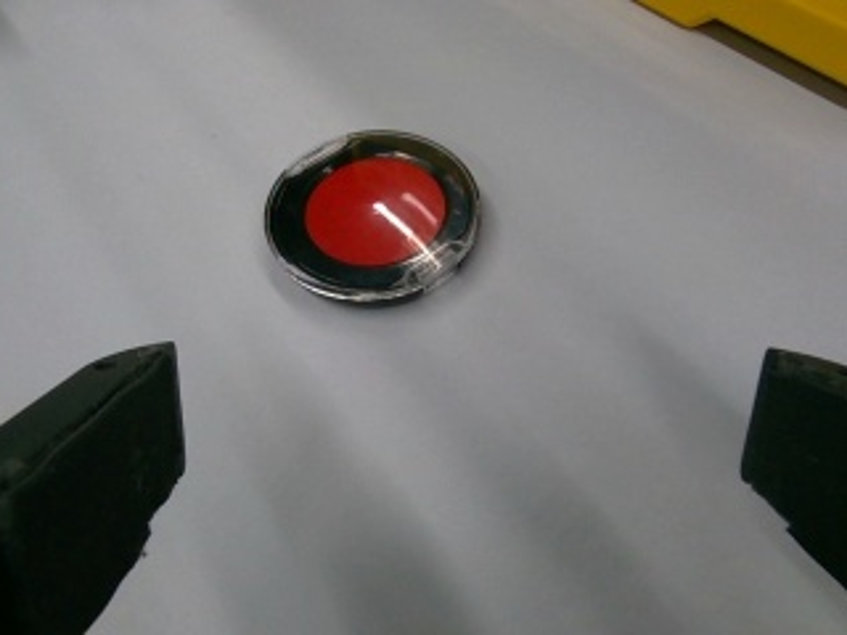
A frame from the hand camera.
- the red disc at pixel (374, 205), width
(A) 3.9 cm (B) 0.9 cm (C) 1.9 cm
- (A) 3.9 cm
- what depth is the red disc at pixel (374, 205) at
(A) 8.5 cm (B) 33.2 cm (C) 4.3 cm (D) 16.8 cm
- (D) 16.8 cm
